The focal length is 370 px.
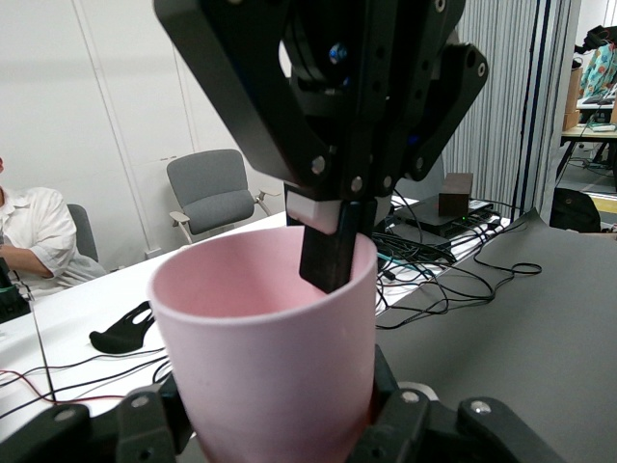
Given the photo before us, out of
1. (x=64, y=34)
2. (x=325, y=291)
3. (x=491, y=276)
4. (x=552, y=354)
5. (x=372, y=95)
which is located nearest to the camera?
(x=372, y=95)

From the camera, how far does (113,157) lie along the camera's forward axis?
196.2 centimetres

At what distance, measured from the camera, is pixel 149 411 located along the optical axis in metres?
0.11

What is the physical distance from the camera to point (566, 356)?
23.42 inches

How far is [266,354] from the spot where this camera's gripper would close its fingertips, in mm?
83

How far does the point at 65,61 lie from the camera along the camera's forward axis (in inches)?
68.28

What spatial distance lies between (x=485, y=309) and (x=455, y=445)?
70.5 cm

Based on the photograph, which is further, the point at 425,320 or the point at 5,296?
the point at 5,296

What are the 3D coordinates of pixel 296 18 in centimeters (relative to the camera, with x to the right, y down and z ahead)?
(-0.4, -6.0, 10.2)

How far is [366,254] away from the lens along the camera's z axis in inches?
4.93

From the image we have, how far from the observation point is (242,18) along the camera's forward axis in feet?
0.28

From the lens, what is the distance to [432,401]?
0.370 ft

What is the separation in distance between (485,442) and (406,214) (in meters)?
1.06

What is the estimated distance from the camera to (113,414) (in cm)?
11.2

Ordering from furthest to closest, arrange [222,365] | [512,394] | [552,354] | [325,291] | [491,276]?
1. [491,276]
2. [552,354]
3. [512,394]
4. [325,291]
5. [222,365]

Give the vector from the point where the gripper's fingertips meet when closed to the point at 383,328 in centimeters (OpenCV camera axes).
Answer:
(14.6, 11.4, 54.6)

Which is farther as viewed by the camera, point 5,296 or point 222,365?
point 5,296

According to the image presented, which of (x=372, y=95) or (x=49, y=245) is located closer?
(x=372, y=95)

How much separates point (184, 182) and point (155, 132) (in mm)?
334

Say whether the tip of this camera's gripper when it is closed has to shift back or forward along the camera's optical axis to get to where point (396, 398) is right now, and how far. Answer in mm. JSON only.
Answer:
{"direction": "back", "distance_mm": 52}

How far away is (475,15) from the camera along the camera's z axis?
2045 mm

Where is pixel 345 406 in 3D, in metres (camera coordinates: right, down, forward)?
(0.010, 0.049, 0.107)

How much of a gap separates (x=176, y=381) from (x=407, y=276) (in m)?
0.81

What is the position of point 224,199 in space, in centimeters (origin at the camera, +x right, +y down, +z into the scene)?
(-50.2, -20.9, 214.5)

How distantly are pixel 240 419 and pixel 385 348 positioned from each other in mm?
597

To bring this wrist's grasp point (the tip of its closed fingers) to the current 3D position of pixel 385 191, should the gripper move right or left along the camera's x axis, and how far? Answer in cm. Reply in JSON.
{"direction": "right", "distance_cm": 3.7}

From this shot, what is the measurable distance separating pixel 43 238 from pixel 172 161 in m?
0.93
